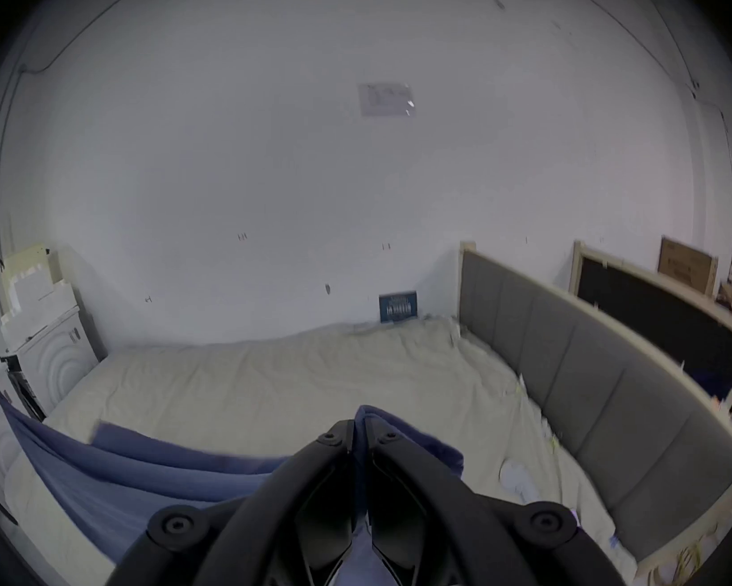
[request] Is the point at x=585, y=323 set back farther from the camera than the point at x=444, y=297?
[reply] No
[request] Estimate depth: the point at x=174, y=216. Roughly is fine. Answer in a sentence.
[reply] The point at x=174, y=216 lies at roughly 36 inches from the camera.
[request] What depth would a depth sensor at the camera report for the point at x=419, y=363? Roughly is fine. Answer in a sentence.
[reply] The range from the camera to the point at x=419, y=363 is 32 inches.
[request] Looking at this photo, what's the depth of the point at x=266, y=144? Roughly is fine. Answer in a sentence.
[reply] In camera coordinates, the point at x=266, y=144 has a depth of 35 inches.
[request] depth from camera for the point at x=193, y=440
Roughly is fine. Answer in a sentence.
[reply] In camera coordinates, the point at x=193, y=440 has a depth of 20 inches.
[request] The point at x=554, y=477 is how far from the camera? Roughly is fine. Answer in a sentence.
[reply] The point at x=554, y=477 lies at roughly 13 inches from the camera.
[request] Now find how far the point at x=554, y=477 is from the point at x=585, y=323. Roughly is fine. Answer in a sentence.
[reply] The direct distance between the point at x=585, y=323 and the point at x=554, y=477 works out to 13 inches.
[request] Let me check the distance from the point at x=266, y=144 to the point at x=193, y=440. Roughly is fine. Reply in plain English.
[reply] Straight-line distance, the point at x=266, y=144 to the point at x=193, y=440: 42 inches.
